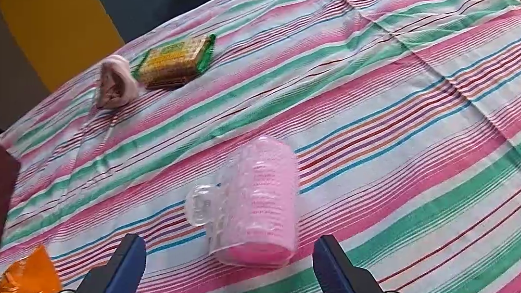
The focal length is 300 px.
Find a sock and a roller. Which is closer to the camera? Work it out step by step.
Sock: at (115, 81), depth: about 30.6 cm
Roller: at (262, 201), depth: about 14.2 cm
Depths: 14.2 < 30.6
Closer to the camera: roller
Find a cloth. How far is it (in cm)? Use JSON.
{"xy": [421, 109], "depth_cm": 16.8}
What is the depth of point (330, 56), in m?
0.238
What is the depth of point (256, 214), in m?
0.139
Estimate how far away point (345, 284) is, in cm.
8.1
